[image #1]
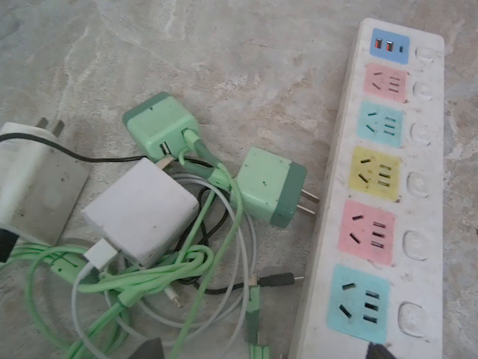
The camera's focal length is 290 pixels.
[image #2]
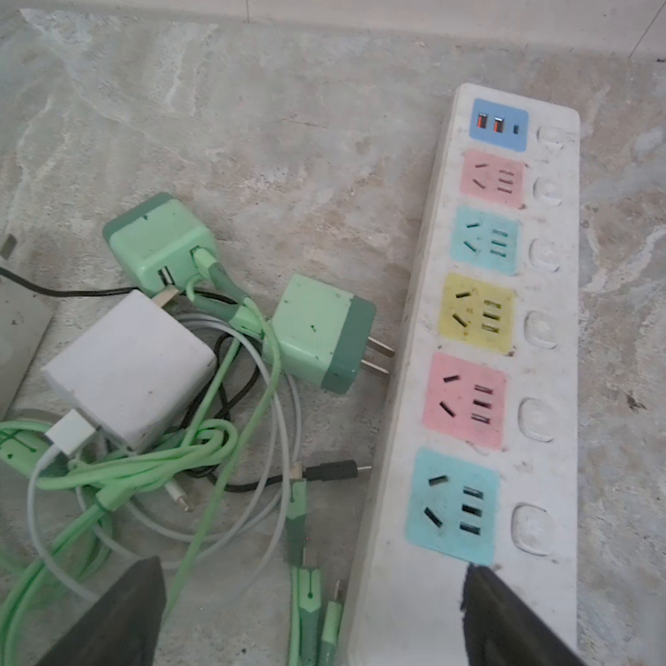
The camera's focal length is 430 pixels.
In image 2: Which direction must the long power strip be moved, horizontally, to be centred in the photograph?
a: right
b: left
b
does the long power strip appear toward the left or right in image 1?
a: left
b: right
b
